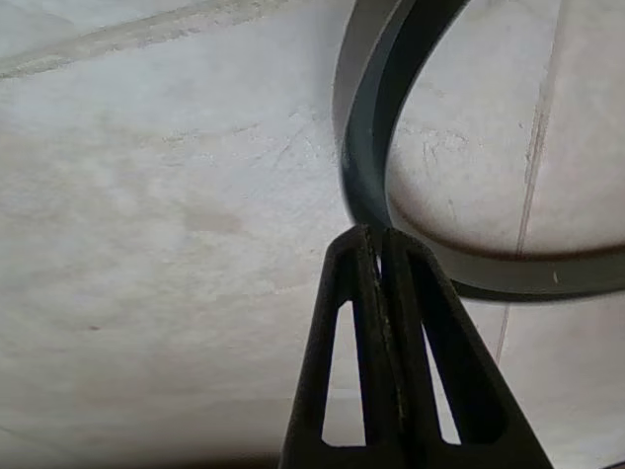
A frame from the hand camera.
Camera-to-point (53, 7) range? Answer in cm. Number only. 14.3
Does point (15, 373) or point (419, 47) sit farther from the camera? point (15, 373)
Camera-to-point (266, 117) range? Answer in cm. Number only. 18.4
please estimate depth for point (547, 341)
Answer in cm. Number only. 40.5
If I'm looking through this camera, how far away is point (583, 143)? Answer in cm. Number only. 22.0
